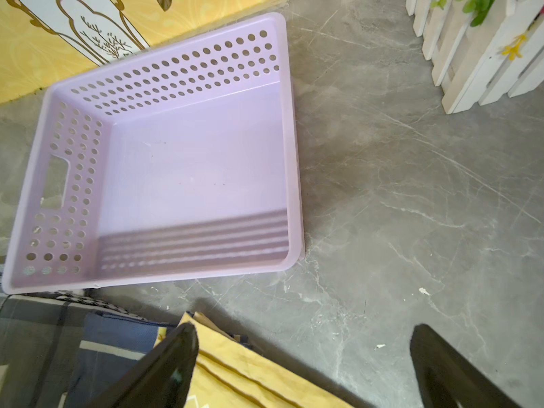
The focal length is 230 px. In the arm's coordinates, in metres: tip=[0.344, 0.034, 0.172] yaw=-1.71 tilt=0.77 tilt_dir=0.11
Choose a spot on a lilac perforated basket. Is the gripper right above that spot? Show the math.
Lilac perforated basket: pixel (169, 131)
Spot straight below the gripper: (334, 297)
Offset right in the image ≈ -0.245 m
Offset up in the image ≈ 0.220 m
Image right, in the arm's axes = (cos(yaw), sin(yaw)) = (cos(-1.71), sin(-1.71)) = (-0.139, -0.990)
Image up, in the arm's axes = (-sin(yaw), cos(yaw)) = (0.990, -0.139)
Move = offset right × image right + offset up × image up = -0.245 × (-0.139, -0.990) + 0.220 × (0.990, -0.139) = (0.252, 0.212) m
Goal = tip + move = (0.344, 0.034) + (0.252, 0.212) = (0.596, 0.246) m
Distance to move = √(0.252² + 0.212²) = 0.329 m
Lined up (within 0.02 m)? 0.329 ≥ 0.02, so no
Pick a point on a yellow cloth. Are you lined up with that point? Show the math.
Yellow cloth: pixel (237, 378)
Spot straight below the gripper: (334, 297)
Offset right in the image ≈ -0.100 m
Offset up in the image ≈ -0.076 m
Image right, in the arm's axes = (cos(yaw), sin(yaw)) = (cos(-1.71), sin(-1.71)) = (-0.139, -0.990)
Image up, in the arm's axes = (-sin(yaw), cos(yaw)) = (0.990, -0.139)
Move = offset right × image right + offset up × image up = -0.100 × (-0.139, -0.990) + (-0.076) × (0.990, -0.139) = (-0.061, 0.110) m
Goal = tip + move = (0.344, 0.034) + (-0.061, 0.110) = (0.283, 0.144) m
Distance to move = √((-0.061)² + 0.110²) = 0.126 m
Lined up (within 0.02 m)? 0.126 ≥ 0.02, so no
